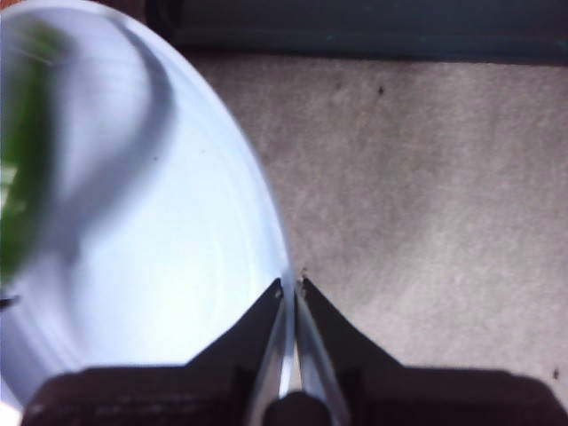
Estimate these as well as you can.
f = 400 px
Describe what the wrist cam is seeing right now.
A large white round dish fills the left side, with a blurry green object over it at the left edge. The rest is mostly a grey-brown surface, with a dark object running along the top. Dark gripper fingers are at the bottom, right by the dish's rim.
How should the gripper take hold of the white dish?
Pinch it by the rim and keep it level.
For this photo, is the surface at <465, 36> or the surface at <314, 190> closer to the camera?
surface at <465, 36>
am i right that the surface at <363, 20> is further from camera than the point at <22, 177>
(yes/no)
yes
Taking depth into account, what's the distance between the surface at <394, 186> and the point at <22, 177>? [cm]
18.0
